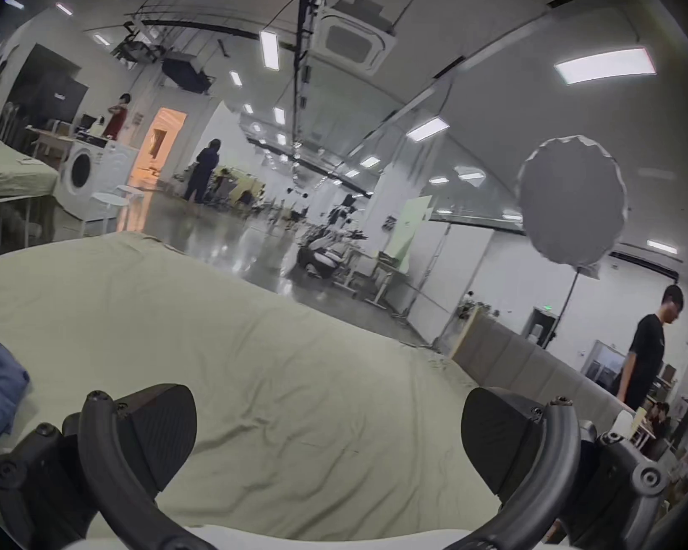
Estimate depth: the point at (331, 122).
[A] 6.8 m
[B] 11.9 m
A

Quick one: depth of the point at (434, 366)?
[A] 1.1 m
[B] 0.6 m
A

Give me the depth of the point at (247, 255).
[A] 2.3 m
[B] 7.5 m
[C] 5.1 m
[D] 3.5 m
D

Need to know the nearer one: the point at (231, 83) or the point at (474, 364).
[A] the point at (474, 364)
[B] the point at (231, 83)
A

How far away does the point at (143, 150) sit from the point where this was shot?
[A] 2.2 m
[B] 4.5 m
B

